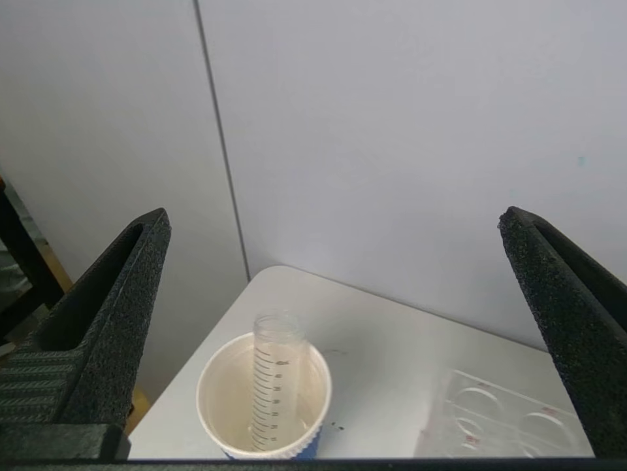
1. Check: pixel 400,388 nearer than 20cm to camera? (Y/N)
N
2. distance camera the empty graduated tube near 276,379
26.3cm
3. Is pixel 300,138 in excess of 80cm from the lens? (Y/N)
N
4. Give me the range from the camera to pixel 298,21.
28.6cm
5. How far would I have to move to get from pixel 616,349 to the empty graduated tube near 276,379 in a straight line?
21.3cm
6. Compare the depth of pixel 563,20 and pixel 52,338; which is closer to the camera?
pixel 52,338
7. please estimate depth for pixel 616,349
7.6cm
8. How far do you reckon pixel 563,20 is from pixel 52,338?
26.7cm
